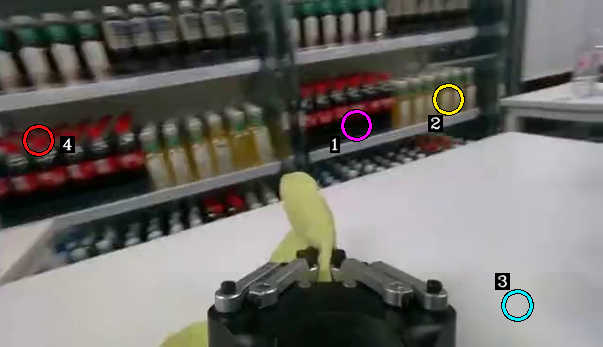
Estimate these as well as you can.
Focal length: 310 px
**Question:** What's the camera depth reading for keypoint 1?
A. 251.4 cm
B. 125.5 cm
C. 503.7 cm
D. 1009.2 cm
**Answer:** B

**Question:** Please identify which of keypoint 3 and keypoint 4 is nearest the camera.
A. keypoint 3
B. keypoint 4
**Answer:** A

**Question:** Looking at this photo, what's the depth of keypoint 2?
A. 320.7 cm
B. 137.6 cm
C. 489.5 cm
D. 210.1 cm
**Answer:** B

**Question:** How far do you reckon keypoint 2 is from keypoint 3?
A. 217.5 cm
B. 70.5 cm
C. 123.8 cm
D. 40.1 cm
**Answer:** C

